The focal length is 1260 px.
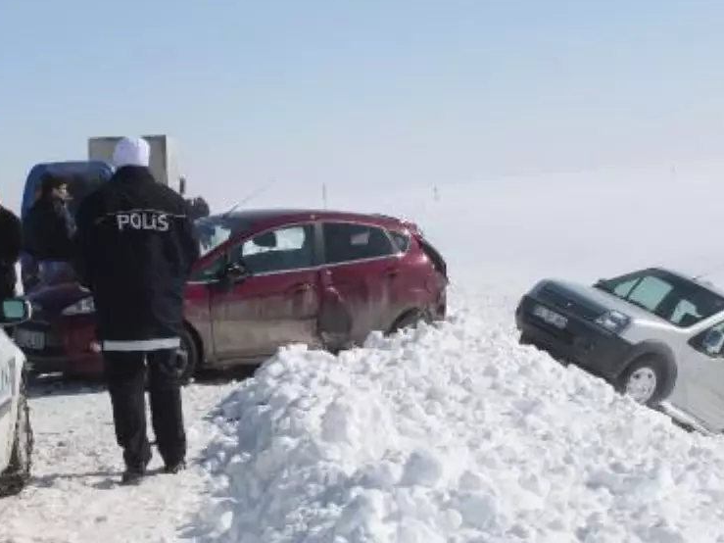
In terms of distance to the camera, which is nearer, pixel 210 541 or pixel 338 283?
pixel 210 541

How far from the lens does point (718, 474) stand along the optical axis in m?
7.43

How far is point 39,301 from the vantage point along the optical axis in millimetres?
11232

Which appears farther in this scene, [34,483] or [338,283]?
[338,283]

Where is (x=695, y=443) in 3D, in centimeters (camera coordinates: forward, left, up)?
(878, -233, -120)

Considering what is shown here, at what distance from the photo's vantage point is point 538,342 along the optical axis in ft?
44.6

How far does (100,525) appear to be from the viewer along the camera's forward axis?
20.9 ft

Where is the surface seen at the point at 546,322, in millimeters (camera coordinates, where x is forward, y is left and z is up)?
(13586, -1992, -557)

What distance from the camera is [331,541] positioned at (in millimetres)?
5424

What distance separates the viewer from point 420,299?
12.5 meters

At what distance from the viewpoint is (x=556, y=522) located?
579cm

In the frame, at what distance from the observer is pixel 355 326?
12.1 m

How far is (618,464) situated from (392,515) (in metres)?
1.93

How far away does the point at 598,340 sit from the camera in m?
12.9

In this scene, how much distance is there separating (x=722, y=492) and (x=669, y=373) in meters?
6.19

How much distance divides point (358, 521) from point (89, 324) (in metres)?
6.05

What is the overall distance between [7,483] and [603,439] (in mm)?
3755

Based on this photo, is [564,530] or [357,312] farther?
[357,312]

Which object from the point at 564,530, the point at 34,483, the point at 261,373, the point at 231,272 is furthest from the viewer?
the point at 231,272

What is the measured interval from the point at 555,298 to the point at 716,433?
2.23 meters

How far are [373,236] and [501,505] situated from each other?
22.8 ft

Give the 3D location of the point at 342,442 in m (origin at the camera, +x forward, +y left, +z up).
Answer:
(7.23, 0.11, -0.98)

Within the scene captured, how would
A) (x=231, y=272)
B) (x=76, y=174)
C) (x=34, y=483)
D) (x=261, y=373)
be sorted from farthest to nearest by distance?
(x=76, y=174) > (x=231, y=272) > (x=261, y=373) > (x=34, y=483)
